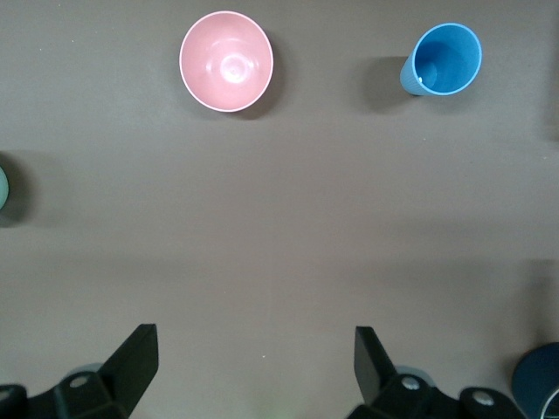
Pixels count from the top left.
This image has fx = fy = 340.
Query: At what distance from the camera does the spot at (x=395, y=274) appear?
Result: Around 0.581 meters.
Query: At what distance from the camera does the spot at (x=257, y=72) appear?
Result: Around 0.512 meters.
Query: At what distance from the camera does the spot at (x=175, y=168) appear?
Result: Around 0.572 meters.
